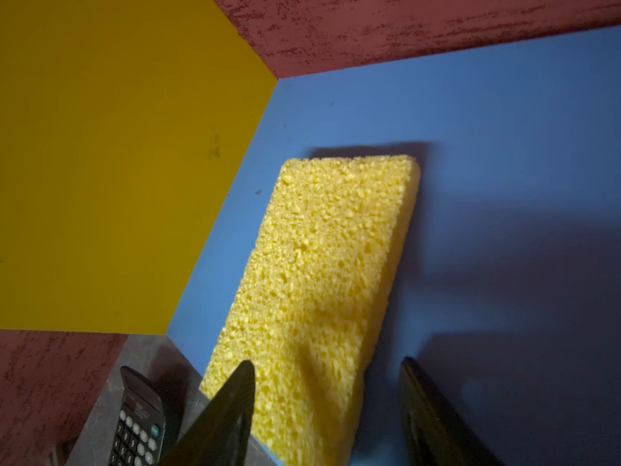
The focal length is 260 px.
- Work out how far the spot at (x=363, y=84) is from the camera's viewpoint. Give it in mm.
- 156 mm
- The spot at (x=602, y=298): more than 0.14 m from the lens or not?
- No
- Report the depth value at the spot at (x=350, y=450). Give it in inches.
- 4 in
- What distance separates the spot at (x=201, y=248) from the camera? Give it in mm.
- 196 mm
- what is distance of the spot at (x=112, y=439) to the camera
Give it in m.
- 0.42 m
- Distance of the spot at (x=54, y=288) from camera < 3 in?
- No
